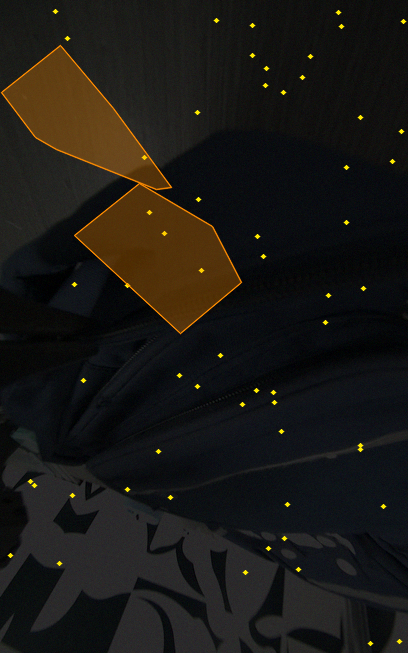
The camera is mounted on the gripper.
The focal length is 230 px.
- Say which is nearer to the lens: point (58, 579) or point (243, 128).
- I'd say point (243, 128).
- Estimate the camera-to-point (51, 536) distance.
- Somewhere near 61.0 cm.
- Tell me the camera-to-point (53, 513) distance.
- 64.6 cm.
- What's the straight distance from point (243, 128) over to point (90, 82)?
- ~7.2 cm
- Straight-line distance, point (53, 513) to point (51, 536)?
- 5.2 cm or so.
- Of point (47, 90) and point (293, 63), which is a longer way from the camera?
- It would be point (47, 90).
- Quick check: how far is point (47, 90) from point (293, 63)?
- I'd say 11.1 cm.
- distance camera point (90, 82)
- It's roughly 10.8 cm from the lens.
